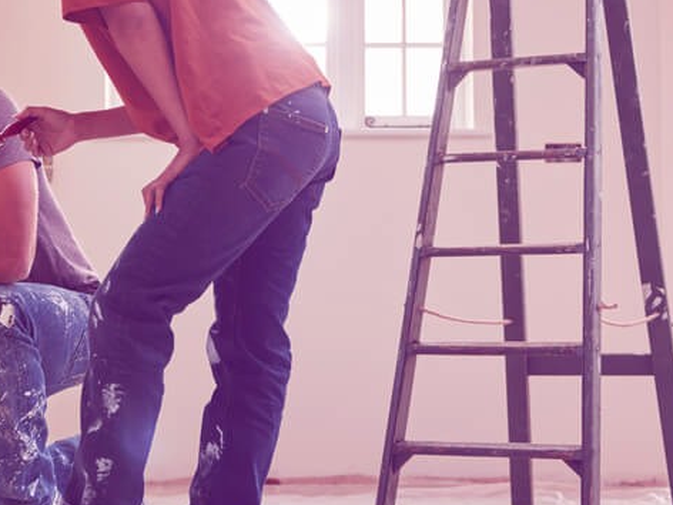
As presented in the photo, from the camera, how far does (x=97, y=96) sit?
5035mm

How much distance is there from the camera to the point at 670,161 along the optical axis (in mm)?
5228

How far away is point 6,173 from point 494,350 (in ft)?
3.69

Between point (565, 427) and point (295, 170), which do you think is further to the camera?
point (565, 427)

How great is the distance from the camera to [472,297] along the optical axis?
509 cm

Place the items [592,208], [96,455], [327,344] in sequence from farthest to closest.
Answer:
[327,344]
[592,208]
[96,455]

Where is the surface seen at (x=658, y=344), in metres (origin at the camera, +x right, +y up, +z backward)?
(0.77, -0.22, -3.56)

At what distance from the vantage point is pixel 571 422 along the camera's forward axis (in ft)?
16.8

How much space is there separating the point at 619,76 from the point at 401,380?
0.95 meters

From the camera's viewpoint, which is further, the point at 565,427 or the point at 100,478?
the point at 565,427

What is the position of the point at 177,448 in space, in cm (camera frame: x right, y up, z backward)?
(-54, -67, -497)

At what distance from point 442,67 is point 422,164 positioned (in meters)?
1.79

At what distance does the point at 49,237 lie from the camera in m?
2.97

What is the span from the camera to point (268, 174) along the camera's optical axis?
86.7 inches

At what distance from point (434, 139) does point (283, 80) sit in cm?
106

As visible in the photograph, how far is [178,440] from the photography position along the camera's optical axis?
16.3ft

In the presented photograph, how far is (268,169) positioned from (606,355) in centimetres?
161

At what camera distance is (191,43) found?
219 cm

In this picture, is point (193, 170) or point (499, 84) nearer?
point (193, 170)

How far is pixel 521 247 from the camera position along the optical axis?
319 cm

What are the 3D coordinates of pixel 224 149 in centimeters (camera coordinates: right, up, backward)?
(-17, 16, -218)

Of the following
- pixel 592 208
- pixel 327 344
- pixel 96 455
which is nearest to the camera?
pixel 96 455

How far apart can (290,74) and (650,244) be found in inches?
62.3
